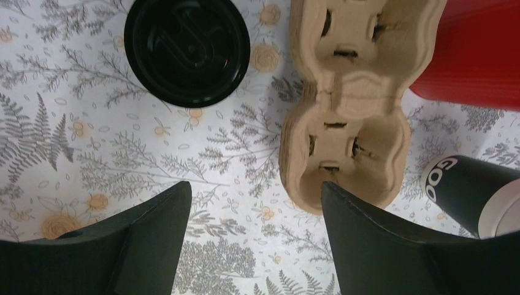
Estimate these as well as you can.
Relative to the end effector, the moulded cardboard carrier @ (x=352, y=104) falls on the right.
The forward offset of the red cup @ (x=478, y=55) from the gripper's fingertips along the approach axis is 3.7 inches.
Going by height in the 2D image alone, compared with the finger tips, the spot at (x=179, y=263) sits lower.
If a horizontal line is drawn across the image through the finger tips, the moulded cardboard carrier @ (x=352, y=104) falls above it.
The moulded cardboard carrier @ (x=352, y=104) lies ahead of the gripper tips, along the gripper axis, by 3.0 inches.
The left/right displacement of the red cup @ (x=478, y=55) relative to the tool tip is 6.3 inches right.
